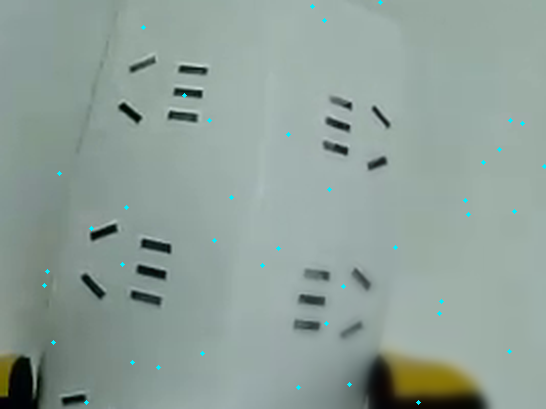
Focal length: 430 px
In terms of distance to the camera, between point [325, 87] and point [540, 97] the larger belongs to point [540, 97].
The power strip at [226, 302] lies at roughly 9.9 cm from the camera.
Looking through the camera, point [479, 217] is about 15.0 cm away.
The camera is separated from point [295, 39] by 11.2 cm.
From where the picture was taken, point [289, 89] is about 10.9 cm away.
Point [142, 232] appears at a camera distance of 9.9 cm.
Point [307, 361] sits 10.3 cm from the camera.
